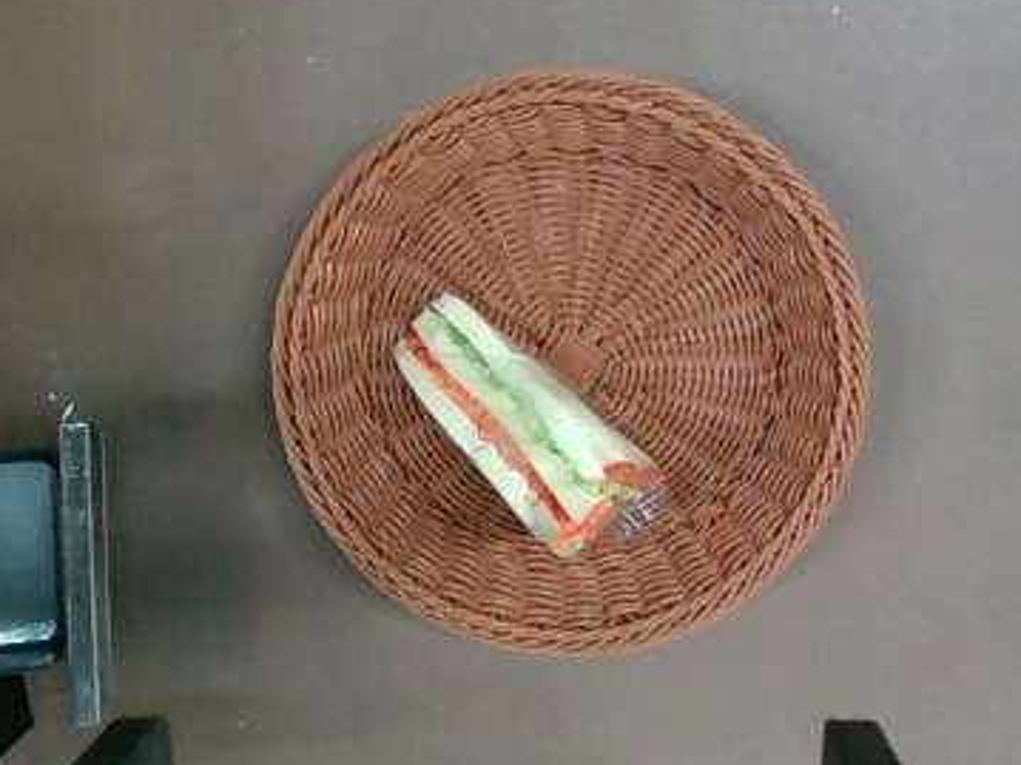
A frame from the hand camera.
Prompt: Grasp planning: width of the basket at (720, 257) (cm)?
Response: Around 29.4 centimeters.

